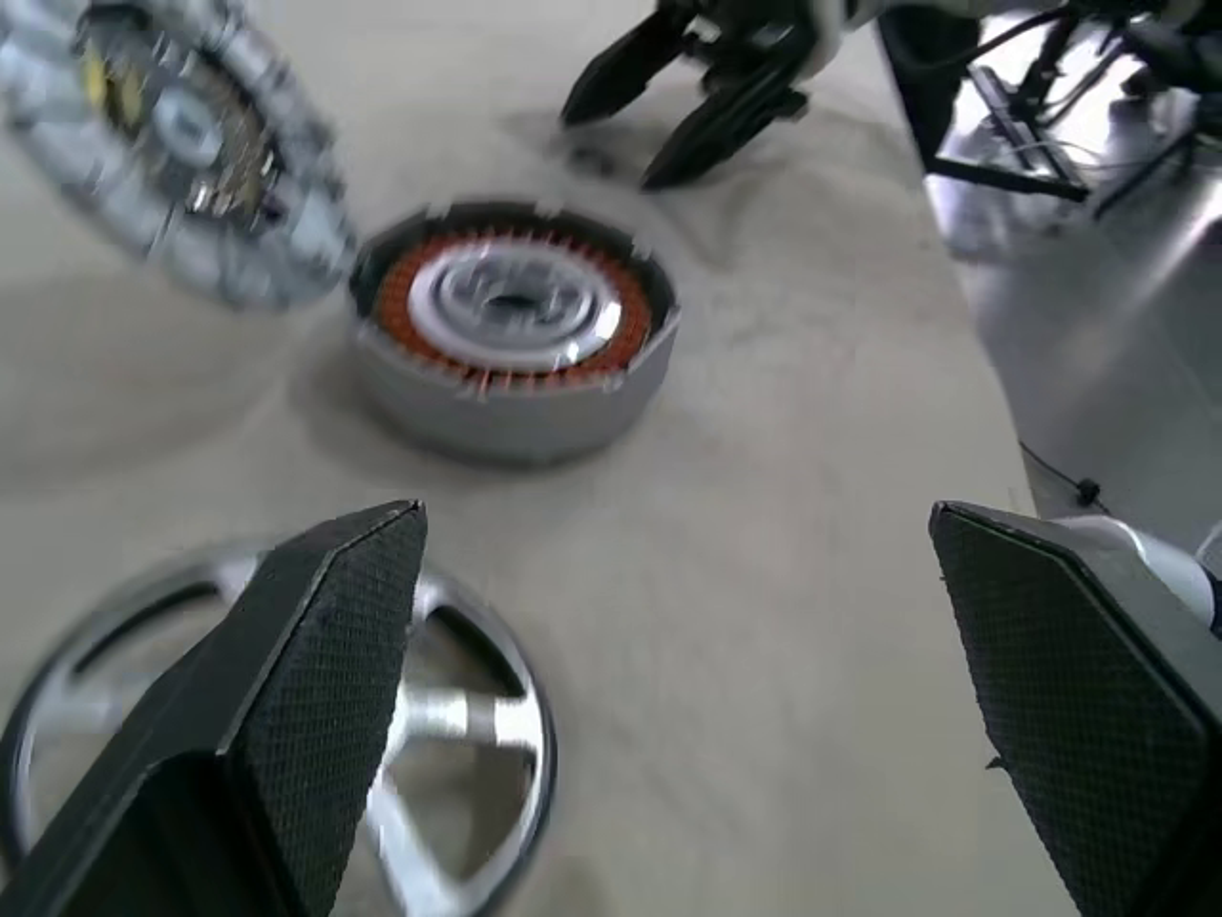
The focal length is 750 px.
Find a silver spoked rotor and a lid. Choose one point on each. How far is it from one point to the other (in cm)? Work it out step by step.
Silver spoked rotor: pixel (472, 715), depth ~ 15.0 cm
Lid: pixel (172, 123), depth ~ 17.6 cm
Difference across the image ~ 15.3 cm
Depth difference = 17.6 - 15.0 = 2.6 cm
Distance = sqrt(difference across the image**2 + depth difference**2) = sqrt(15.3**2 + 2.6**2) = 15.5 cm
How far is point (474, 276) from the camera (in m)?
0.221
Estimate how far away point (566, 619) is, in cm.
17.5
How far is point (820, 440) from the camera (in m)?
0.230
